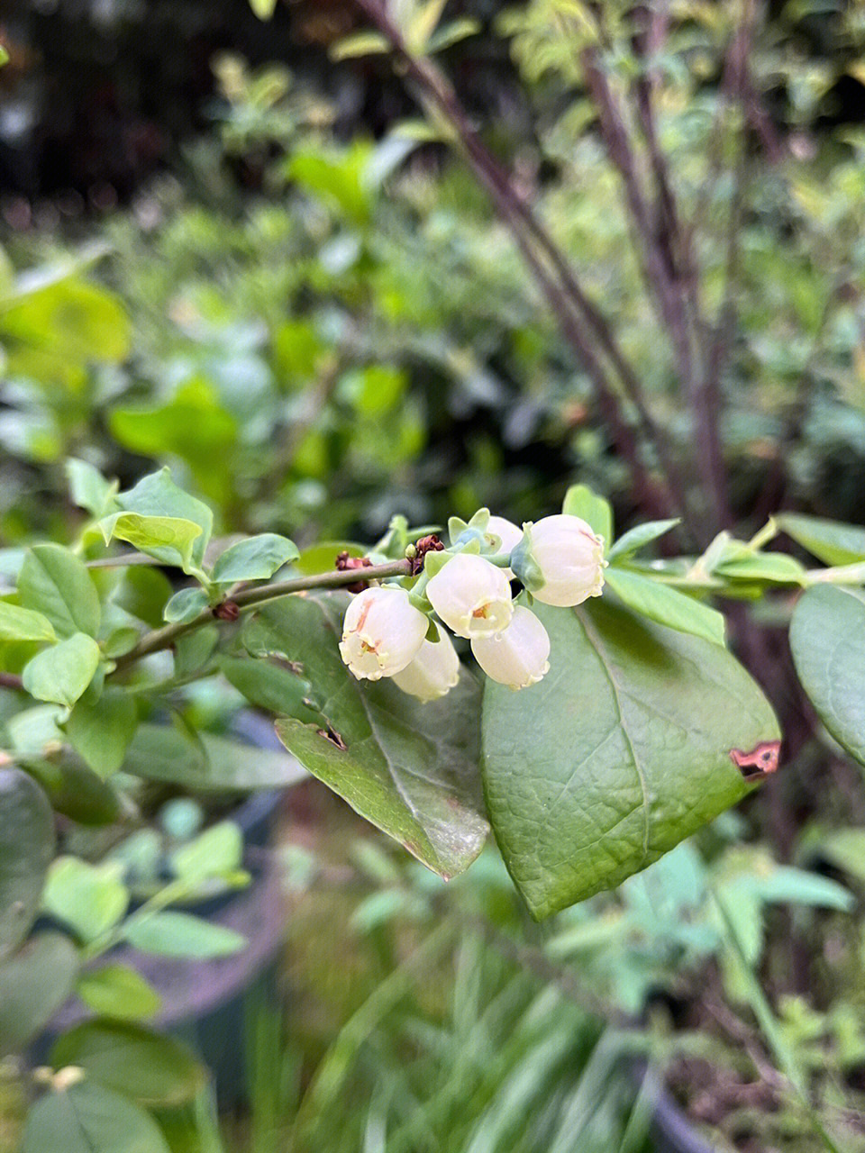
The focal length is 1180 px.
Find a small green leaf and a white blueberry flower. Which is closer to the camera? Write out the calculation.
Small green leaf: at (132, 1062), depth ≈ 13.9 cm
White blueberry flower: at (567, 559), depth ≈ 9.3 cm
Compare the depths: 9.3 < 13.9
Closer to the camera: white blueberry flower
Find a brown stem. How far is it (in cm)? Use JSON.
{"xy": [255, 600], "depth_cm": 10.2}
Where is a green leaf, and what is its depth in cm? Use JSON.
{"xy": [614, 752], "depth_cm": 9.5}
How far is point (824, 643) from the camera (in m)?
0.10
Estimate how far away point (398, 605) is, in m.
0.09
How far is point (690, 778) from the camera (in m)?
0.10
